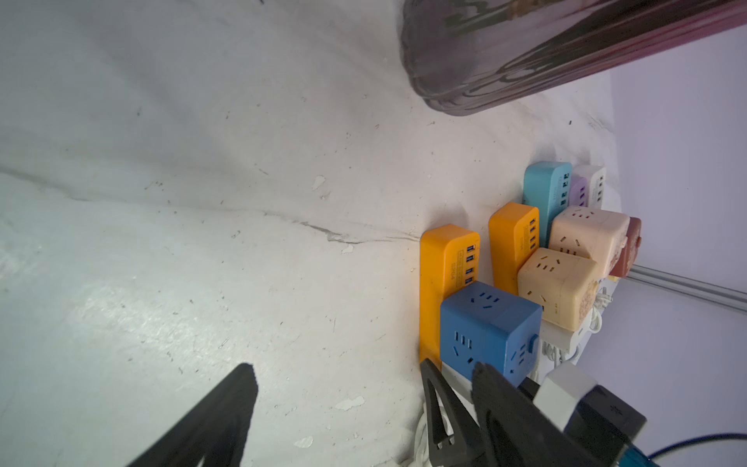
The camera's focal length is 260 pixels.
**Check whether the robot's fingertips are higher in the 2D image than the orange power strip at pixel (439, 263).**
no

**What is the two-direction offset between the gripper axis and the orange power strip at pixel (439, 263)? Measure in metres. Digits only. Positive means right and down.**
(+0.063, +0.042)

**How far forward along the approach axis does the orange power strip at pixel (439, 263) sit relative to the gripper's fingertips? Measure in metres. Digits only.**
0.134

